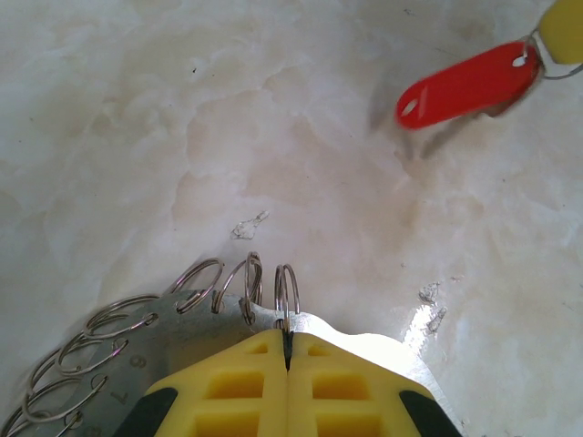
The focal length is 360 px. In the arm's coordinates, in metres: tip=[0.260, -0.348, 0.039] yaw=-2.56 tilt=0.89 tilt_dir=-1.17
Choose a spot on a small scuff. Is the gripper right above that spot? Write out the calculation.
Small scuff: at (243, 231)
Where the gripper would land: (272, 357)
Error right in the picture ≈ -0.012 m
Error up in the picture ≈ 0.042 m
Picture right, in the arm's axes = (cos(yaw), sin(yaw)) = (cos(-2.56), sin(-2.56)) = (-0.836, -0.549)
Picture up, in the arm's axes = (-sin(yaw), cos(yaw)) = (0.549, -0.836)
Move = error right × picture right + error up × picture up = -0.012 × (-0.836, -0.549) + 0.042 × (0.549, -0.836) = (0.033, -0.029) m
Target = tip + move = (0.260, -0.348) + (0.033, -0.029) = (0.293, -0.377) m
Distance to move = √(0.033² + (-0.029)²) = 0.044 m
Lined up (within 0.02 m)? 0.044 ≥ 0.02, so no
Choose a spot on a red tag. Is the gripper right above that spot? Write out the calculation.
Red tag: at (485, 81)
Where the gripper would land: (272, 357)
Error right in the picture ≈ 0.060 m
Error up in the picture ≈ 0.082 m
Picture right, in the arm's axes = (cos(yaw), sin(yaw)) = (cos(-2.56), sin(-2.56)) = (-0.836, -0.549)
Picture up, in the arm's axes = (-sin(yaw), cos(yaw)) = (0.549, -0.836)
Move = error right × picture right + error up × picture up = 0.060 × (-0.836, -0.549) + 0.082 × (0.549, -0.836) = (-0.005, -0.101) m
Target = tip + move = (0.260, -0.348) + (-0.005, -0.101) = (0.255, -0.449) m
Distance to move = √((-0.005)² + (-0.101)²) = 0.101 m
Lined up (within 0.02 m)? 0.101 ≥ 0.02, so no
